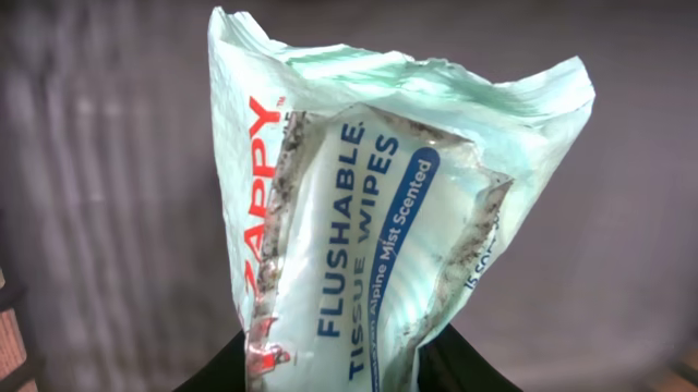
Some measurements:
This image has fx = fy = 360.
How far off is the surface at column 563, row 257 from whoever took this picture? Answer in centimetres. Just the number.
19.6
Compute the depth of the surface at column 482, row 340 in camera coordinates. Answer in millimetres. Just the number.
203
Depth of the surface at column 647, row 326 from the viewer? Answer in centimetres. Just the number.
21.4
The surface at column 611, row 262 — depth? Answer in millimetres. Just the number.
202
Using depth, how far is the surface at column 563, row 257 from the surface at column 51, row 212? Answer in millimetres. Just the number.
253
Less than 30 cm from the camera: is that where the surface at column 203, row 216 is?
yes
